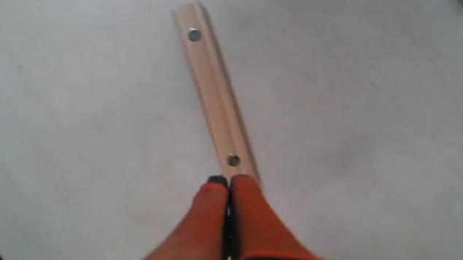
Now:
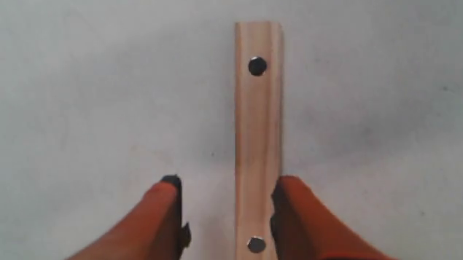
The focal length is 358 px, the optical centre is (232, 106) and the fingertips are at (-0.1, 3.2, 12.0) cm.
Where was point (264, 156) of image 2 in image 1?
[220, 99]
